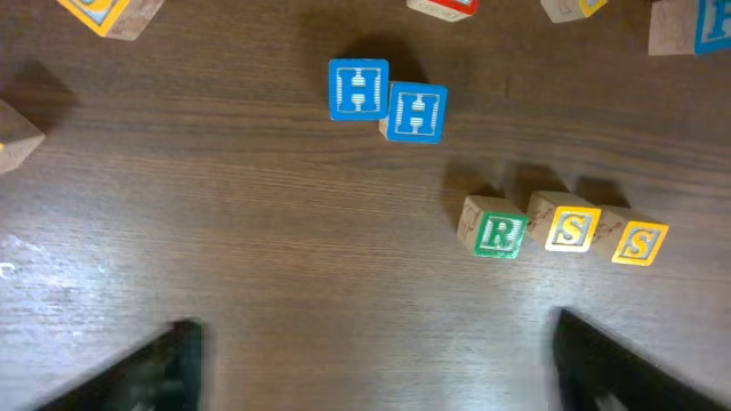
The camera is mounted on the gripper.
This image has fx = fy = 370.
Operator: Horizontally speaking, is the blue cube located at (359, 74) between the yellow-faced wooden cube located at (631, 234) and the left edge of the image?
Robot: Yes.
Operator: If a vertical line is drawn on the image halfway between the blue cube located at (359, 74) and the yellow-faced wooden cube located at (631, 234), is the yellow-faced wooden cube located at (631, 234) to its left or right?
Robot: Right.
